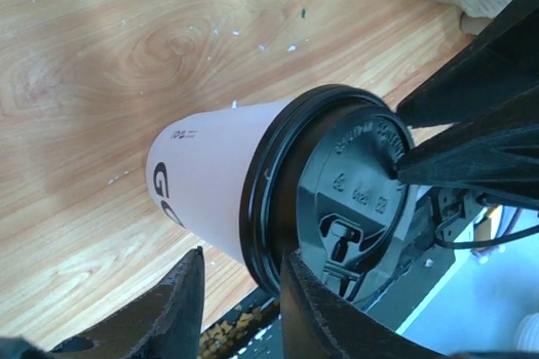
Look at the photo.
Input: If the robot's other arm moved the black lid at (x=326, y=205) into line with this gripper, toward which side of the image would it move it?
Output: left
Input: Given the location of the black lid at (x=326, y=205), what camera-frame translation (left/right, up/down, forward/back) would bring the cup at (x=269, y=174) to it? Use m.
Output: 0.021 m to the right, then 0.010 m down, then 0.010 m forward
